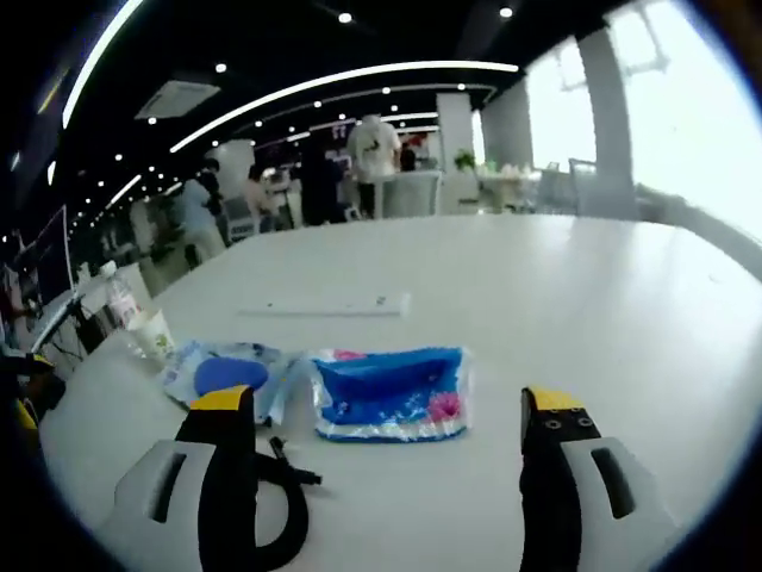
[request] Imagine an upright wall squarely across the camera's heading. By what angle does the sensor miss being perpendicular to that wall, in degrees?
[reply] 63
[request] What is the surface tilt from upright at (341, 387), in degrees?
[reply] 20
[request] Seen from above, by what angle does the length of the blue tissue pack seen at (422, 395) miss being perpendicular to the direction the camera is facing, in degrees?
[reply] 4
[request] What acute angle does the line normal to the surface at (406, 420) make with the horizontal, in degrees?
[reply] 74
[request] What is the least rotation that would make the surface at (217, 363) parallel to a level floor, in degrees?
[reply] 6
